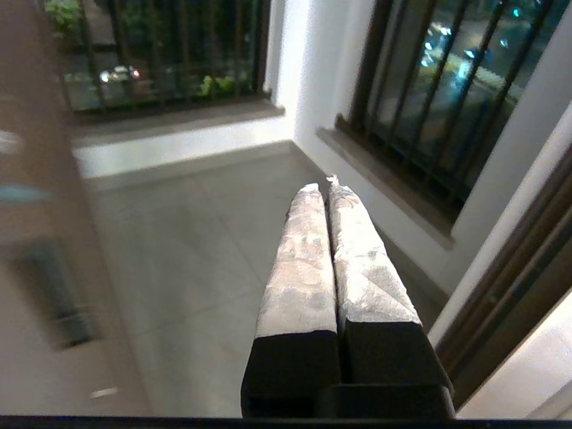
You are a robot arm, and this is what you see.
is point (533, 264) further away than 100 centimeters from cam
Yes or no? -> No.
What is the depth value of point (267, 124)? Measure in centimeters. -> 220.8 centimeters.
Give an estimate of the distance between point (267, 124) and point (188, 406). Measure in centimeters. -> 150.7 centimeters.
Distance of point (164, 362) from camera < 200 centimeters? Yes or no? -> Yes.
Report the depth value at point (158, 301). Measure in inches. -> 59.0 inches.
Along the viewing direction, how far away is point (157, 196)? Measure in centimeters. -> 195.3 centimeters.
